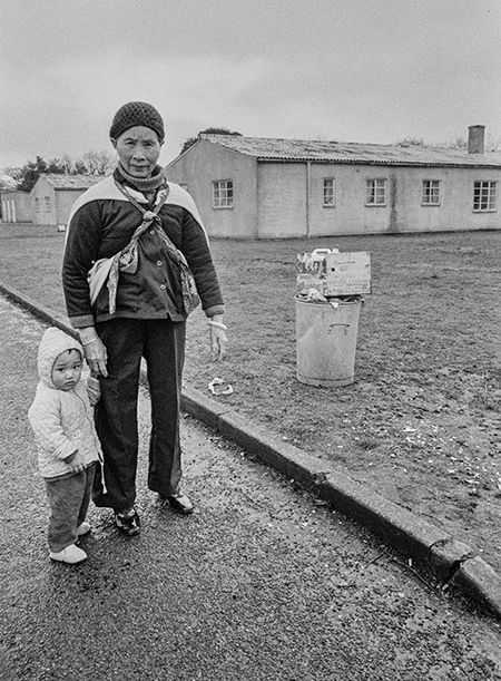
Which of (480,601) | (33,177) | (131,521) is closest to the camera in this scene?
(480,601)

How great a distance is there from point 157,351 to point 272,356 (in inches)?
125

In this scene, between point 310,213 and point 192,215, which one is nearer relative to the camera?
point 192,215

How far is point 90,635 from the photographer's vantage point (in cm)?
235

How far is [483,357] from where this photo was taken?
5.99 m

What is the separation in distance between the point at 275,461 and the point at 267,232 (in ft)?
68.1

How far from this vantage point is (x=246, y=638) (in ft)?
7.64

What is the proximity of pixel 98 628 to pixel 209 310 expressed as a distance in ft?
5.42

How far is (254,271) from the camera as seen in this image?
45.6ft

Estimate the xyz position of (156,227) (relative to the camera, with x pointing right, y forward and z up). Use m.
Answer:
(-0.47, 2.93, 0.56)

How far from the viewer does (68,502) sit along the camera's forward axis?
111 inches

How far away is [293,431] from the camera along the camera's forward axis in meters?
4.18

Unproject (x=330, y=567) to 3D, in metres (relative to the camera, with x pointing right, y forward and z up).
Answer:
(0.38, 2.79, -1.07)

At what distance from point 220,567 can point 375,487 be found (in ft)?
3.45

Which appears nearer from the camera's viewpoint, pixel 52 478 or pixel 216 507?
pixel 52 478

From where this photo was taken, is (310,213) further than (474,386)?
Yes

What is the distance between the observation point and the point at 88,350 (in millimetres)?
2928

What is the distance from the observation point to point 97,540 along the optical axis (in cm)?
306

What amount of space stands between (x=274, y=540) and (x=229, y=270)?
11.5 metres

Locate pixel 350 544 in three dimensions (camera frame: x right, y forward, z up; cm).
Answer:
(51, 299, -103)

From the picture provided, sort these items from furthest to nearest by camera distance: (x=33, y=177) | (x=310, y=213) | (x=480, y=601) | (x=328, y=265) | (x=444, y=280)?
(x=33, y=177)
(x=310, y=213)
(x=444, y=280)
(x=328, y=265)
(x=480, y=601)

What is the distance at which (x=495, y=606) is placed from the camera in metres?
2.44

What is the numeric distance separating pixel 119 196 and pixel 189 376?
2.96 m
